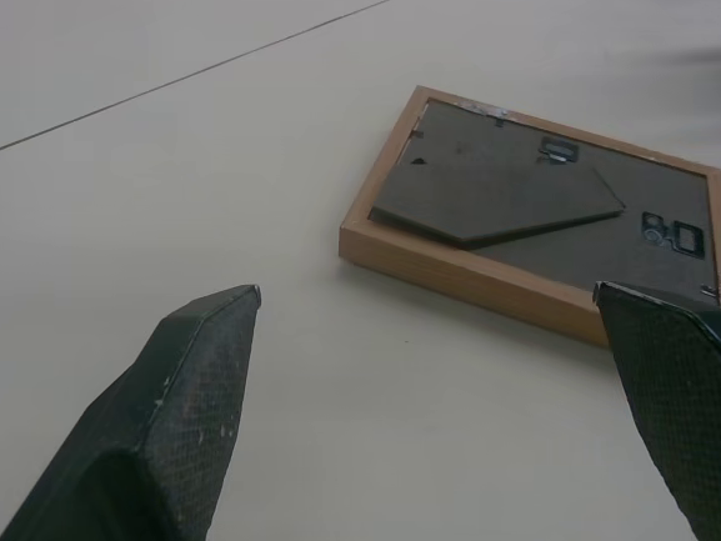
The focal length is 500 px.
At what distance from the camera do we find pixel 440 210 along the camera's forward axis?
0.208 m

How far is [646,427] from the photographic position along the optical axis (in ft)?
0.274

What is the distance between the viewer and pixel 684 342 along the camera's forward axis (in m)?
0.072

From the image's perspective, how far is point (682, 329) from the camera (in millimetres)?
72

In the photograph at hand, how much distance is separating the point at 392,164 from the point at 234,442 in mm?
172

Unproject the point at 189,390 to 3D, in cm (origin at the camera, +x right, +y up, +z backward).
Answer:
(-2.3, -1.6, -6.7)

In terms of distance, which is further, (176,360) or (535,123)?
(535,123)

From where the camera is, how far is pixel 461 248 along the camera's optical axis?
201mm

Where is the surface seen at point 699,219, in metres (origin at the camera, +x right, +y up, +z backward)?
(0.158, 0.024, -0.224)

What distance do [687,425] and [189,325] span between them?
75 millimetres

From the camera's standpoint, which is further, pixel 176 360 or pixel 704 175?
pixel 704 175

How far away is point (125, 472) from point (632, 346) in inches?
3.22

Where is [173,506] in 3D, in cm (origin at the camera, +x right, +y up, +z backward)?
(-2.3, -2.9, -6.1)

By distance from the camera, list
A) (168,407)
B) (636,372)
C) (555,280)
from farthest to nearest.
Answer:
(555,280) > (636,372) > (168,407)

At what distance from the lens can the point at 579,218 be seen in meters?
0.213

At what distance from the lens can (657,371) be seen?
7.9 centimetres

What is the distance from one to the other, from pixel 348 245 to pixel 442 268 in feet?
0.137

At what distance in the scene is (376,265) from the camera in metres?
0.213

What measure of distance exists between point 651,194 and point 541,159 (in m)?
0.054

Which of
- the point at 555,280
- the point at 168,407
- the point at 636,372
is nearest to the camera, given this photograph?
the point at 168,407

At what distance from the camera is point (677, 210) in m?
0.226
